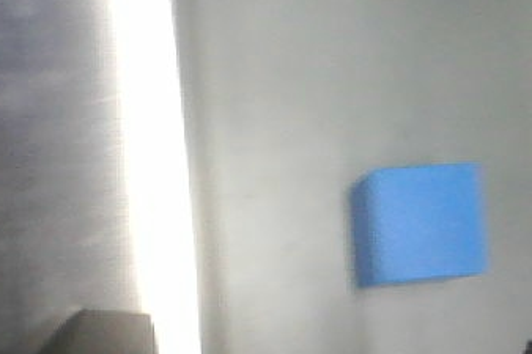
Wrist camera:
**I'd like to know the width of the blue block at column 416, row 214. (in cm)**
4.3

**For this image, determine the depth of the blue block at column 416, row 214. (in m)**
0.232

